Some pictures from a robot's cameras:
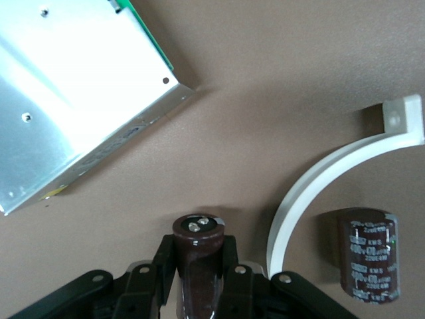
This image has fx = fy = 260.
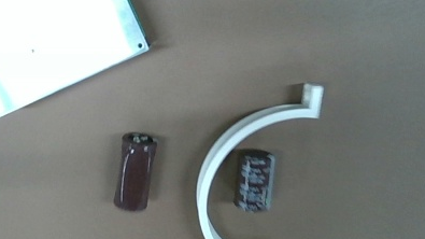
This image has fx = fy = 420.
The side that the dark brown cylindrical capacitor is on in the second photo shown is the left.
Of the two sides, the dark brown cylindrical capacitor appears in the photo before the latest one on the right.
